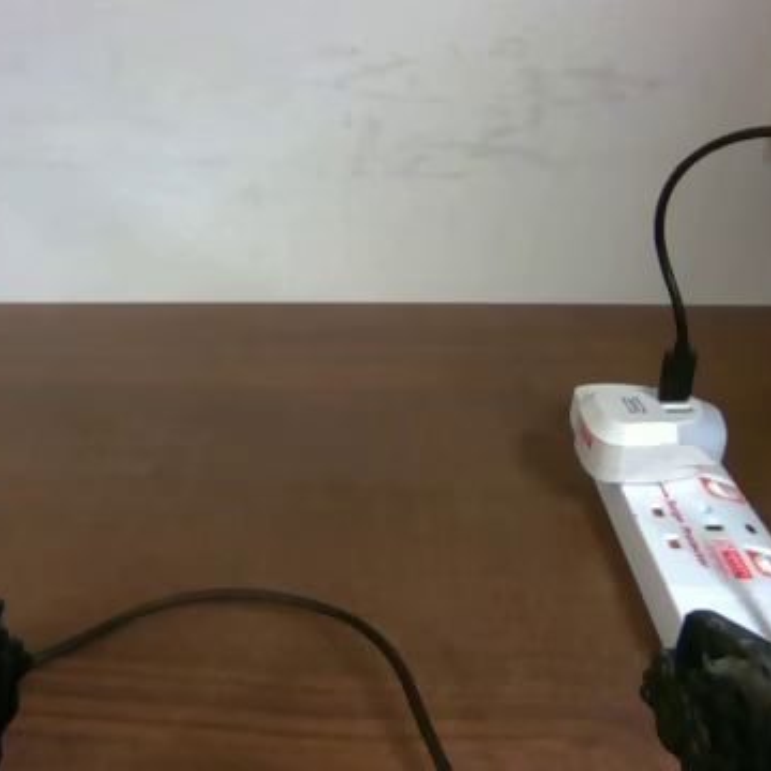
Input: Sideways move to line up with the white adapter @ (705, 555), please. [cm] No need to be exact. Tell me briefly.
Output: Best guess: 16 cm right.
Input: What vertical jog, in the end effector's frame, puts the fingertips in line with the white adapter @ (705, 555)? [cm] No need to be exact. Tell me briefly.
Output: The gripper should go 13 cm down.
